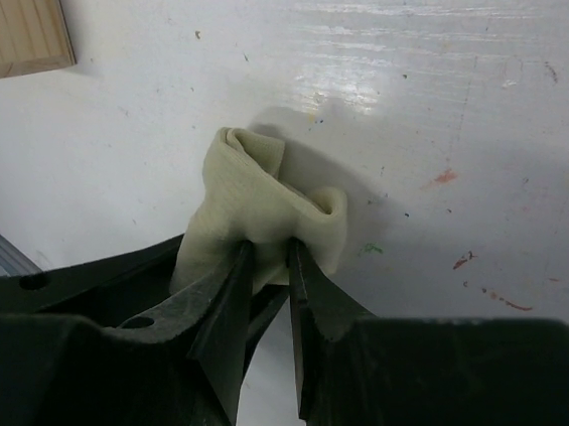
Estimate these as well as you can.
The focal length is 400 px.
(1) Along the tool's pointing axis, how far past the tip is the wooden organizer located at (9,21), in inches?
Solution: 4.0in along the approach axis.
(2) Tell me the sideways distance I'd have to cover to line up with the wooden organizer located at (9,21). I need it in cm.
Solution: 12.6cm left.
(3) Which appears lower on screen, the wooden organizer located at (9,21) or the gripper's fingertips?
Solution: The gripper's fingertips are lower in the image.
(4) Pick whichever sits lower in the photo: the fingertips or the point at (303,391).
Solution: The point at (303,391) is lower in the photo.
